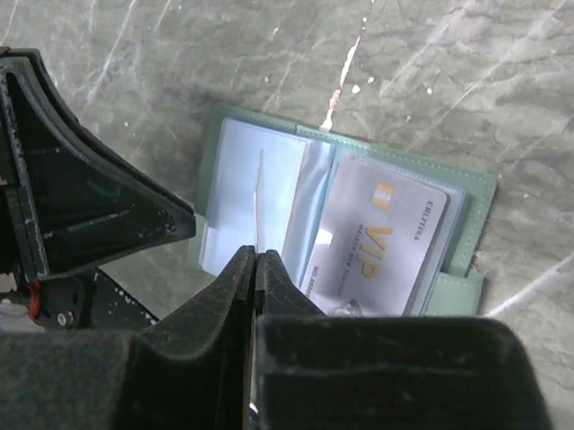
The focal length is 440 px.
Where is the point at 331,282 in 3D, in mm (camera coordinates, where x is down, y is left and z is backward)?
(34, -22, -223)

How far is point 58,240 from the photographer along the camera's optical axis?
0.686ft

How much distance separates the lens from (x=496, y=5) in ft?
0.593

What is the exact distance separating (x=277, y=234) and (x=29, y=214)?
120 mm

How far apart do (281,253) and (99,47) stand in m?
0.213

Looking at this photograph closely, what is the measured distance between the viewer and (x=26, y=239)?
0.640 feet

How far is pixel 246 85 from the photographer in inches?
9.88

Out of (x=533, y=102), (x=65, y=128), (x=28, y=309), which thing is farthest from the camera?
(x=28, y=309)

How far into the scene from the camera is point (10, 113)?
17.4 cm

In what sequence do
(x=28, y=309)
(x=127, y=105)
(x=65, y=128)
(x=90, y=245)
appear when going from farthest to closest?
1. (x=28, y=309)
2. (x=127, y=105)
3. (x=90, y=245)
4. (x=65, y=128)

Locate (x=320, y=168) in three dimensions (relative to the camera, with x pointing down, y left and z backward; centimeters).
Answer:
(-2.3, -1.7, -22.2)

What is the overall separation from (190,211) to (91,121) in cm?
14.3

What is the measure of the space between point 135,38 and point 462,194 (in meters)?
0.238

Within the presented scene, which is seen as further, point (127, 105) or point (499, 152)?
point (127, 105)

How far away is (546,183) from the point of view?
0.179 m

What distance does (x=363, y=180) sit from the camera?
0.208 m

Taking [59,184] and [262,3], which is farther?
[262,3]

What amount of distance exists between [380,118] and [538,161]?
70 mm

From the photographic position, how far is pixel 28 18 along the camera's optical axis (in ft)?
1.185

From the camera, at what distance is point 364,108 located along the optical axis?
0.216 m

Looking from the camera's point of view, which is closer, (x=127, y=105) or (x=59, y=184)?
(x=59, y=184)

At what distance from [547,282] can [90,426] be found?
0.195 metres

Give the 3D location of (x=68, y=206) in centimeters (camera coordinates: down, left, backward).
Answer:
(-0.4, 10.4, -20.8)
